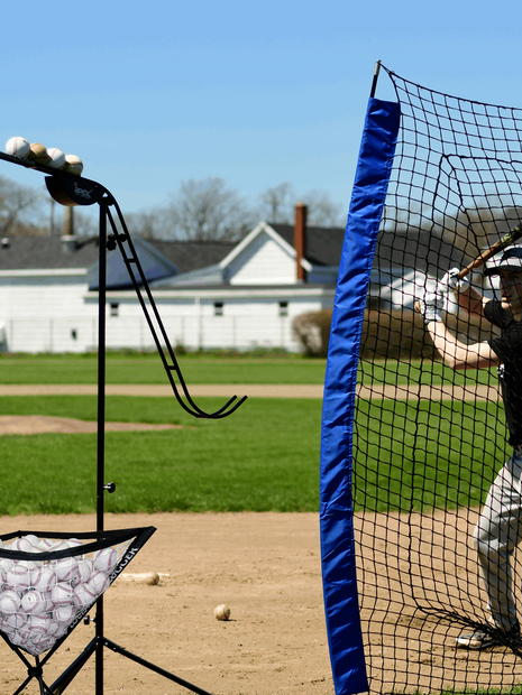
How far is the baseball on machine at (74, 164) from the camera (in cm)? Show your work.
Edge pixels: (73, 154), (74, 174)
Physical span: about 8.2 cm
Span in pixels = sqrt((74 - 73)^2 + (174 - 154)^2) = 20 px
Focal length: about 1820 px
Depth = focal length * physical span / span in pixels = 1820 * 8.2 / 20 = 746.2 cm
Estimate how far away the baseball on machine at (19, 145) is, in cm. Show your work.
Edge pixels: (5, 147), (30, 147)
Physical span: about 9.2 cm
Span in pixels = 30 - 5 = 25 px
Depth = focal length * physical span / span in pixels = 1820 * 9.2 / 25 = 669.8 cm
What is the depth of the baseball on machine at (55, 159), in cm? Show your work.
Edge pixels: (56, 147), (56, 168)
Physical span: about 8.4 cm
Span in pixels = 168 - 147 = 21 px
Depth = focal length * physical span / span in pixels = 1820 * 8.4 / 21 = 728.0 cm
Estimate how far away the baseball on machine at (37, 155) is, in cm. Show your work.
Edge pixels: (27, 158), (50, 158)
Physical span: about 8.8 cm
Span in pixels = 50 - 27 = 23 px
Depth = focal length * physical span / span in pixels = 1820 * 8.8 / 23 = 696.3 cm
